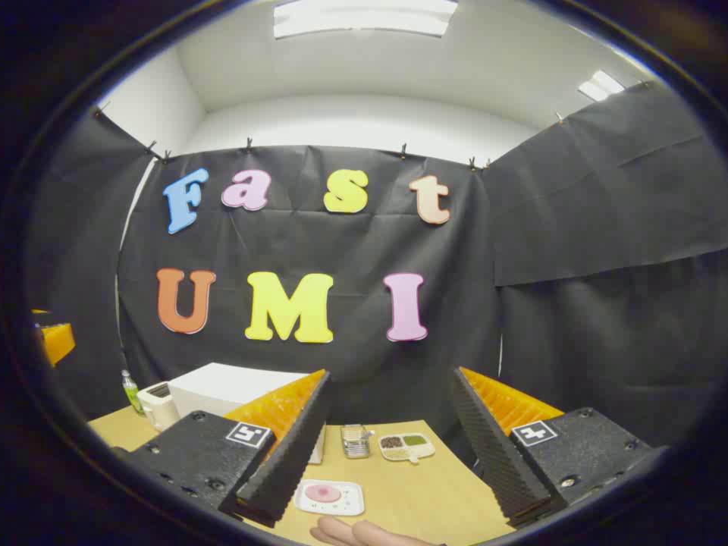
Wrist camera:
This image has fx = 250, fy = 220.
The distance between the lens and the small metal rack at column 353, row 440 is five hundred sixty-six millimetres.
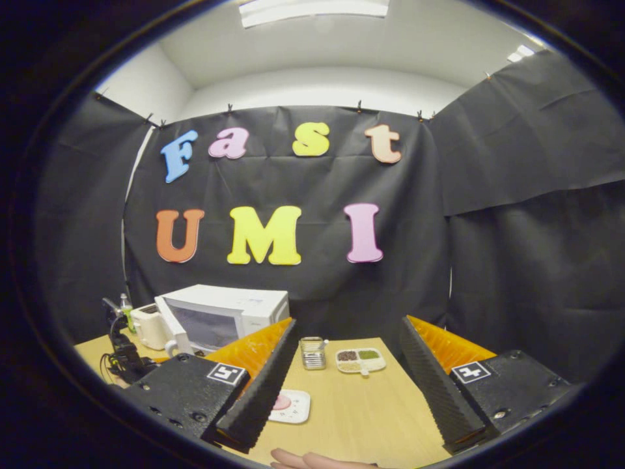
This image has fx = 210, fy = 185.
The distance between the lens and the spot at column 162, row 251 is nine hundred millimetres.
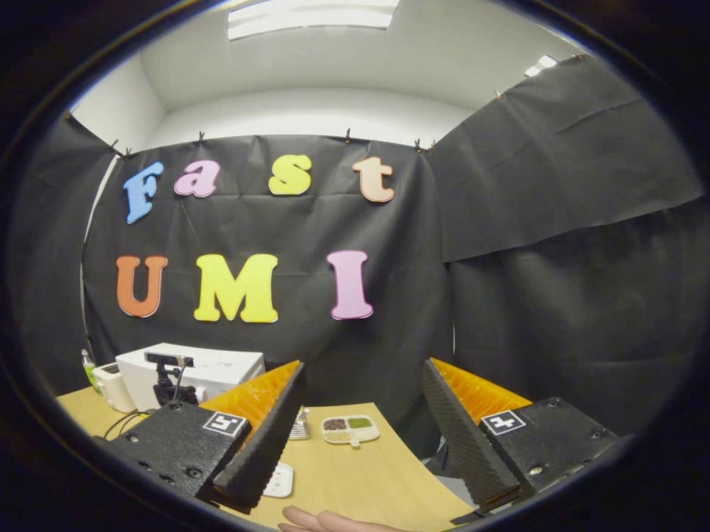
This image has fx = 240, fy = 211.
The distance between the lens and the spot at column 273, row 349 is eight hundred forty-seven millimetres.
